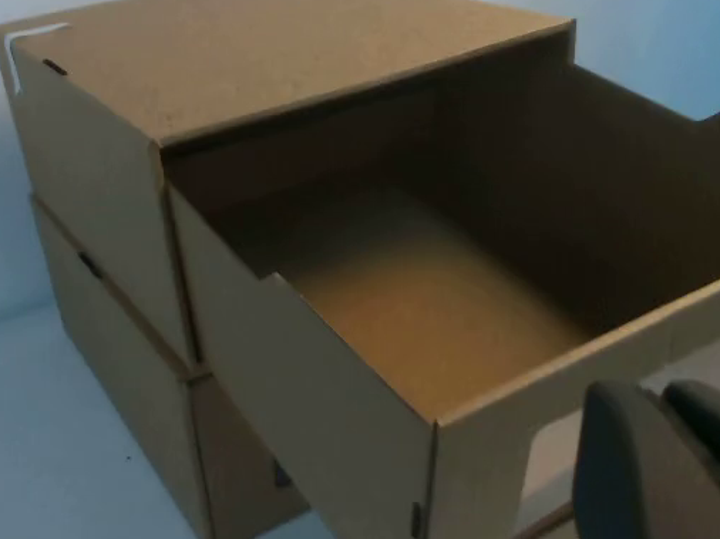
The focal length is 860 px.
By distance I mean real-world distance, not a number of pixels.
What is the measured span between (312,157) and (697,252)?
0.268 meters

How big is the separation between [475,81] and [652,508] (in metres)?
0.510

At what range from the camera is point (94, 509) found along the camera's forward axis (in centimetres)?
60.3

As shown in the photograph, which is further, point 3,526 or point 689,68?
point 689,68

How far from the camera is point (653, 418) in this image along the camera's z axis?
105 mm

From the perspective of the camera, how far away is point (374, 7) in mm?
569

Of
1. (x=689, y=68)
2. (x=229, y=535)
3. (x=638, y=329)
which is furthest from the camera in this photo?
(x=689, y=68)

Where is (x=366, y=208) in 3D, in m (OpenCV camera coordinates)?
(0.004, -0.042, 0.598)

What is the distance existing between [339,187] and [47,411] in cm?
31.0

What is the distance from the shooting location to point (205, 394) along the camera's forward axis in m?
0.480

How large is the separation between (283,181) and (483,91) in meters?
0.151

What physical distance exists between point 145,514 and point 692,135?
421 millimetres

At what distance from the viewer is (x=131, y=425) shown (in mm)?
633

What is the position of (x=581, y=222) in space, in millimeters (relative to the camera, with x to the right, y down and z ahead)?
(133, -28, 527)

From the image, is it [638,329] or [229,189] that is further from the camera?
[229,189]

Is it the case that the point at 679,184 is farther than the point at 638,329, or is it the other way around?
the point at 679,184

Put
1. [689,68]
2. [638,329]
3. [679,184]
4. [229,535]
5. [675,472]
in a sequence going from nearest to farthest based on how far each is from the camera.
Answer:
[675,472]
[638,329]
[679,184]
[229,535]
[689,68]

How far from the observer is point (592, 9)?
3.451 feet

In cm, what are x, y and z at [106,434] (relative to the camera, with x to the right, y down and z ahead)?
(-19.8, 12.9, 67.3)

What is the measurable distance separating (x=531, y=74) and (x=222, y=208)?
8.79 inches

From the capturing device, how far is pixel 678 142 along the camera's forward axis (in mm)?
456

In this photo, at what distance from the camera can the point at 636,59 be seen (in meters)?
1.128

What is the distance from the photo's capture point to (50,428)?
686 mm
